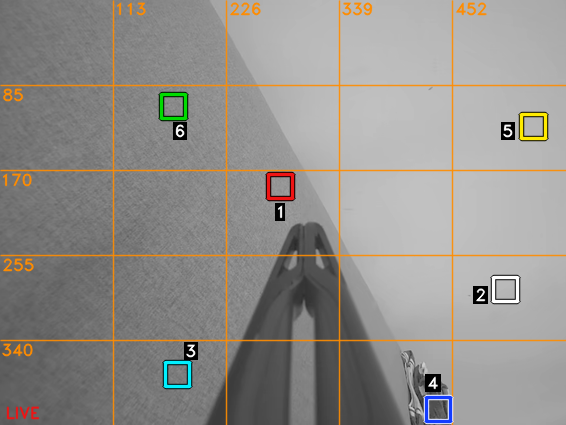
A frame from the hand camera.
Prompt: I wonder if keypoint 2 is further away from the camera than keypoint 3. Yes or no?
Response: yes

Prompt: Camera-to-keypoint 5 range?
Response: Maybe 52.9 centimetres.

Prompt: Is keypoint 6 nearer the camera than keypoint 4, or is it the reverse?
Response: Keypoint 6.

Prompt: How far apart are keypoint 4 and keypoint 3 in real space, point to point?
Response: 65.2 centimetres or so.

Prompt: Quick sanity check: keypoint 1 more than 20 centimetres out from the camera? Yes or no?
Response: yes

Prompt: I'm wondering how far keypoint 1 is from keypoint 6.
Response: roughly 18.0 centimetres

